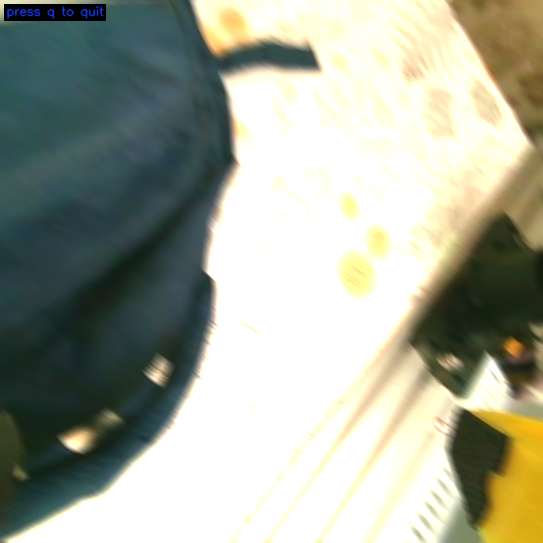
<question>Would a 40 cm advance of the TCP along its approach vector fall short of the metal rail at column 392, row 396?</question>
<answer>No</answer>
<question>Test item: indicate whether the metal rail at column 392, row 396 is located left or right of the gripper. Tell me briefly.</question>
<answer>I'm going with right.</answer>
